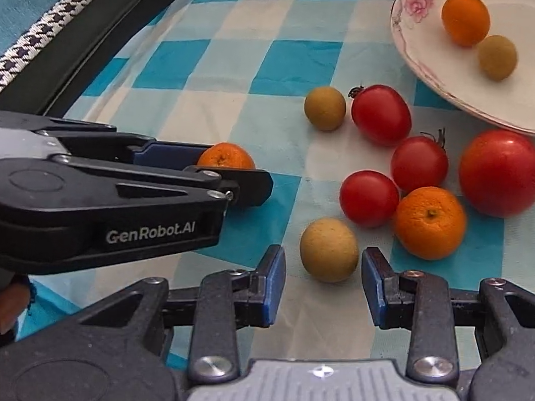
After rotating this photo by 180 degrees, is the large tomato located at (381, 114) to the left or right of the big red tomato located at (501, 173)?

Right.

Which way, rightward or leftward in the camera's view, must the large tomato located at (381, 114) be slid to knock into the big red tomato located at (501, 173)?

Rightward.

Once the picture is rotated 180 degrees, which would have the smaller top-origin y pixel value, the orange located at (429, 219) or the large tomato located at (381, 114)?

The orange.

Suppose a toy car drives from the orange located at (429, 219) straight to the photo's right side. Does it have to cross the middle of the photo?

No.

